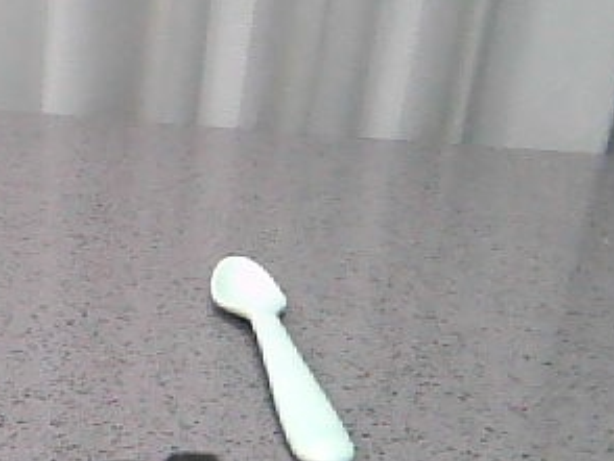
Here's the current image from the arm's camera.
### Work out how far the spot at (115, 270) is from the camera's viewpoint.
0.486 metres.

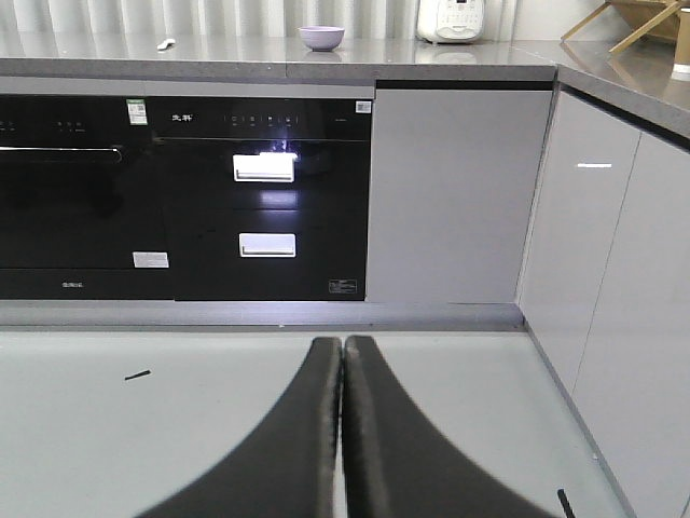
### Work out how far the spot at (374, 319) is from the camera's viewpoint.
1.704 metres.

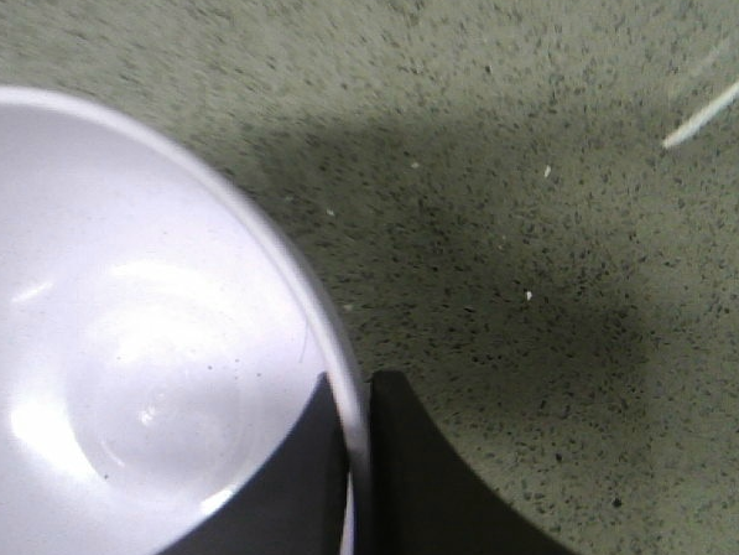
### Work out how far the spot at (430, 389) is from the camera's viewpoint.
0.246 metres.

